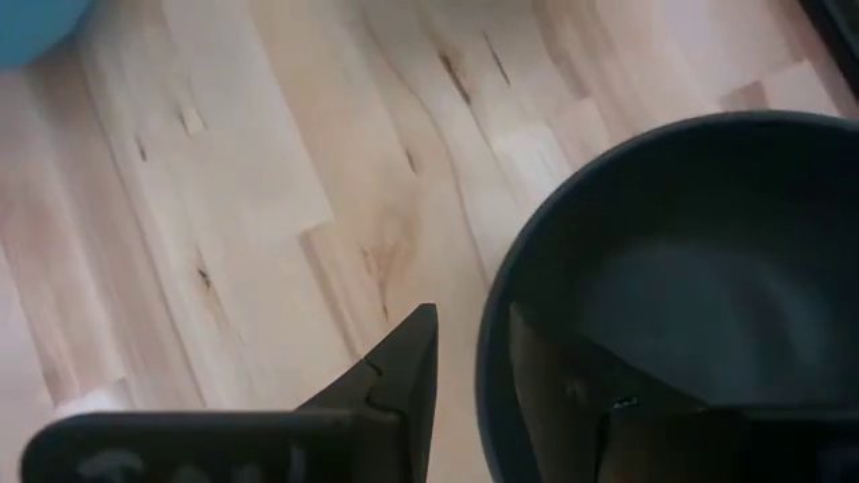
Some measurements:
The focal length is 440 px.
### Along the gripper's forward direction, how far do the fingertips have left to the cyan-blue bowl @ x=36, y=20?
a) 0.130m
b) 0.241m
a

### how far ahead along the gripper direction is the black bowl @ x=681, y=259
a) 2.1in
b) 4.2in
a

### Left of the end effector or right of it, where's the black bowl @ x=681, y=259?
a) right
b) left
a

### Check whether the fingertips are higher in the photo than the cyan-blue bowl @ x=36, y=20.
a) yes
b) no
b

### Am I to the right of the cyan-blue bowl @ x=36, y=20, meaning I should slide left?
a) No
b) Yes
b

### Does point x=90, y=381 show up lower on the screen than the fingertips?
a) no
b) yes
b

